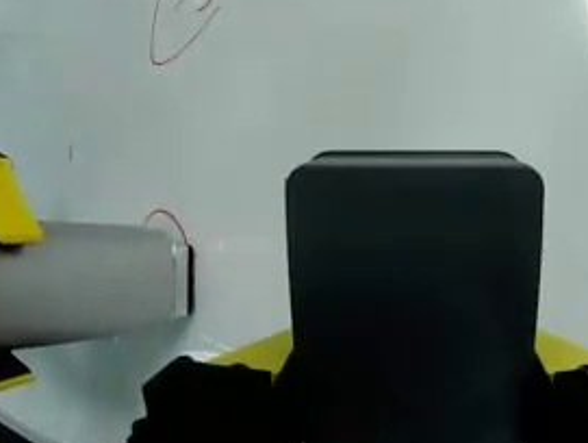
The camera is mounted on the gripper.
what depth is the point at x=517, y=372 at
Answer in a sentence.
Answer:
That's 0.081 metres.
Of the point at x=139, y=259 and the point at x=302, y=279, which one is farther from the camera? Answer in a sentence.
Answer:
The farther one is the point at x=139, y=259.
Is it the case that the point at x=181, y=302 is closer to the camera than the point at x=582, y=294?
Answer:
No.
